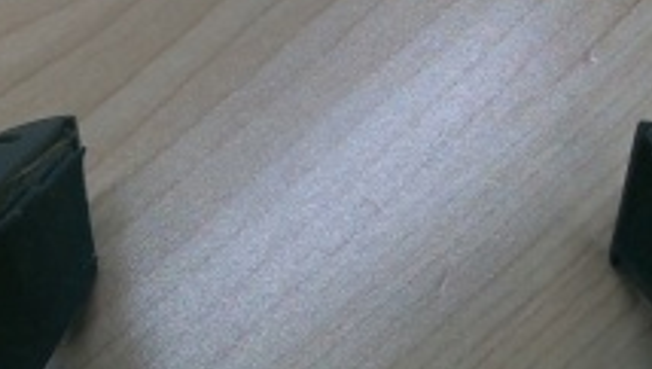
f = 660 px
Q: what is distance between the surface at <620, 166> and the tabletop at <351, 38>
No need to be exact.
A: 0.05 m
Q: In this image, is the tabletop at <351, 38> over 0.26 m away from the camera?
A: no
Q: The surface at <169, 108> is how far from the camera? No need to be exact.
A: 0.11 m
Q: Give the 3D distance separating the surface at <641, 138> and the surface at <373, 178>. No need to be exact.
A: 0.04 m
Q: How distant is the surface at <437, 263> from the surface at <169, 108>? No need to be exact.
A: 0.05 m
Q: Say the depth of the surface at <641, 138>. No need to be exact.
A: 0.09 m
